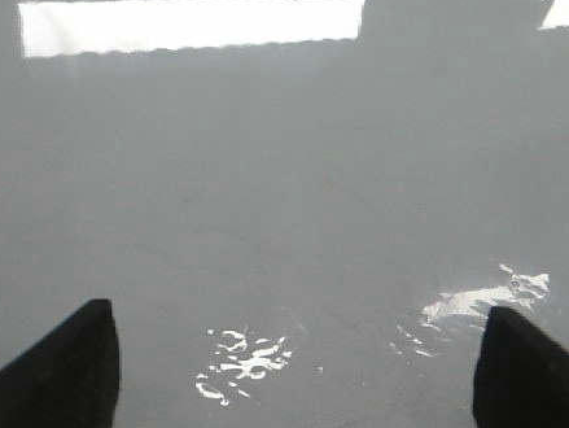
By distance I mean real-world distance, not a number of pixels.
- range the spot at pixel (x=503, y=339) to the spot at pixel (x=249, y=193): 147 mm
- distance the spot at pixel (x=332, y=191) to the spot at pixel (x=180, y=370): 87 mm
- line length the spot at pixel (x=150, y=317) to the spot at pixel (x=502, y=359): 142 mm
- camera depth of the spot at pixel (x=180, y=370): 223 mm
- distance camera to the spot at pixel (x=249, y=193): 241 mm
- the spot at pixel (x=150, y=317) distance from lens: 222 mm
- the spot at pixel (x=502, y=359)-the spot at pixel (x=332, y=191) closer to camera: the spot at pixel (x=502, y=359)
